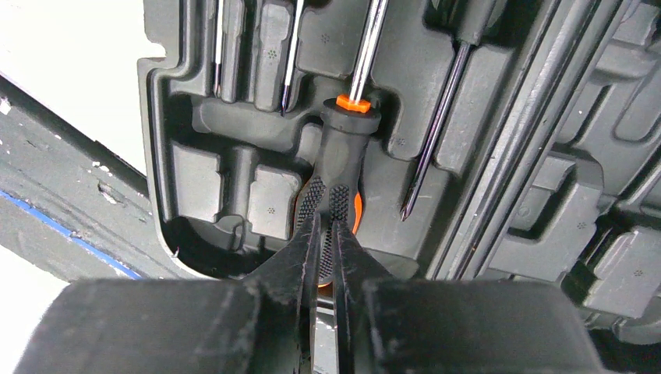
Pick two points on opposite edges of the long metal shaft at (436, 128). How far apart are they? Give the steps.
Actual size ≈ 8.0 cm
Opposite edges: (404, 220), (466, 43)
Size in the image = sqrt((466 - 404)^2 + (220 - 43)^2) = 188 px
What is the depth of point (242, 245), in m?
0.192
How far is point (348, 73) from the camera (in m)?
0.133
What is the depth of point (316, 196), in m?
0.150
